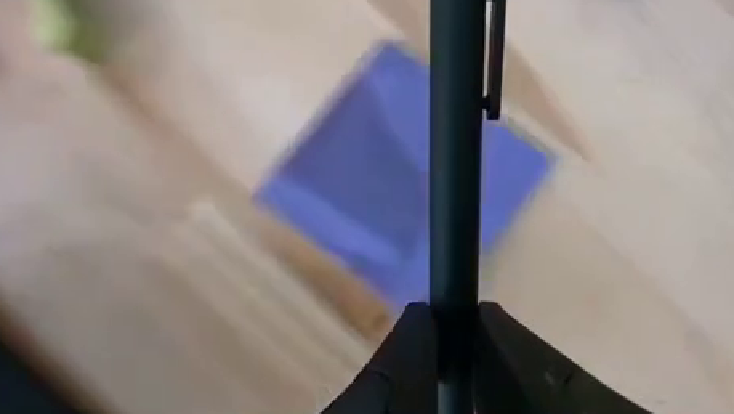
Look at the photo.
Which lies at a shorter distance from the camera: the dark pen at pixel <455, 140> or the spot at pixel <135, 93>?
dark pen at pixel <455, 140>
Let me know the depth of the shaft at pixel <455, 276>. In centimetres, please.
9.7
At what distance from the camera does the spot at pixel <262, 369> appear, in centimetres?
19.7
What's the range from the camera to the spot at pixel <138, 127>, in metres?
0.210
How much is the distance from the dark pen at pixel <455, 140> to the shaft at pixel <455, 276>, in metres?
0.025
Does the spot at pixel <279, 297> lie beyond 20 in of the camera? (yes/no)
no
